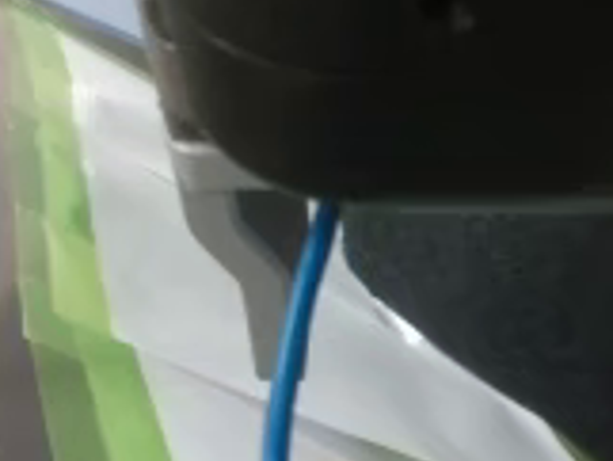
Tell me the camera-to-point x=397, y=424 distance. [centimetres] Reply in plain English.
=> Roughly 61.2 centimetres from the viewpoint.
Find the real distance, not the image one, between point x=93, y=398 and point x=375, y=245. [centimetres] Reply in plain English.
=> ~47.0 centimetres
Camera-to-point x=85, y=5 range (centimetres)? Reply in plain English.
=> Point x=85, y=5 sits about 92.0 centimetres away.
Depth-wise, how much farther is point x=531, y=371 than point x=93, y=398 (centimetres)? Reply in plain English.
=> I'd say 36.8 centimetres.
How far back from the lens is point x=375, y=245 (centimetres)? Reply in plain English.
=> About 88.9 centimetres from the camera.
